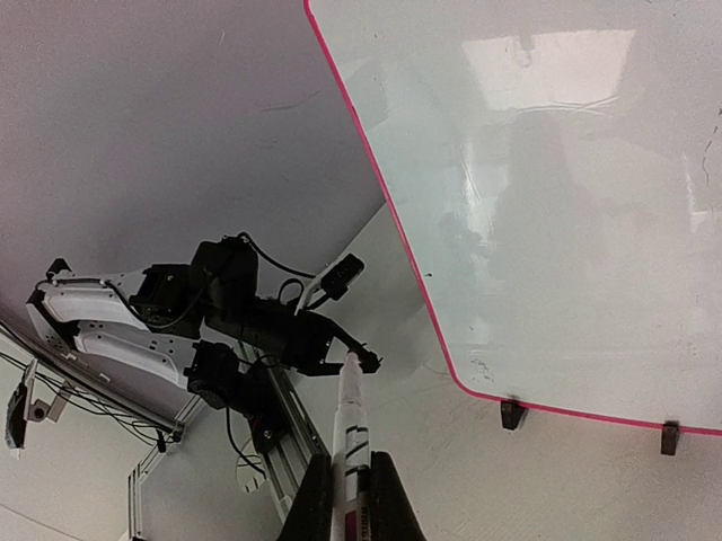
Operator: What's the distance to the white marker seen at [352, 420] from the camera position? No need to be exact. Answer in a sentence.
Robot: The picture puts the white marker seen at [352, 420] at a depth of 10 centimetres.
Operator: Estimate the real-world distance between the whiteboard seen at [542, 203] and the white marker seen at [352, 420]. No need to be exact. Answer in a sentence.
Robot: Taking depth into account, the whiteboard seen at [542, 203] and the white marker seen at [352, 420] are 20 centimetres apart.
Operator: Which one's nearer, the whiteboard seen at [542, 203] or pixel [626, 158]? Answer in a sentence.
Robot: Between the whiteboard seen at [542, 203] and pixel [626, 158], the one that comes first in depth is pixel [626, 158].
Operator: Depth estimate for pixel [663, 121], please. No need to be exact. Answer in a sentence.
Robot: From the lens, pixel [663, 121] is about 15 centimetres away.
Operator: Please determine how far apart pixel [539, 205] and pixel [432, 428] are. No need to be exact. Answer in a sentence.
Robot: A string stretched from pixel [539, 205] to pixel [432, 428] would measure 29 centimetres.
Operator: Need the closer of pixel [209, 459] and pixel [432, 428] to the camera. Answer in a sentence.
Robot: Of pixel [209, 459] and pixel [432, 428], the lower depth value goes to pixel [432, 428].
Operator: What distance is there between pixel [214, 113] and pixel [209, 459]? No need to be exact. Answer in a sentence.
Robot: The distance of pixel [214, 113] from pixel [209, 459] is about 64 centimetres.
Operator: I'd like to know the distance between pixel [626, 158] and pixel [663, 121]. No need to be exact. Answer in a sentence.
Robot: The real-world distance between pixel [626, 158] and pixel [663, 121] is approximately 3 centimetres.
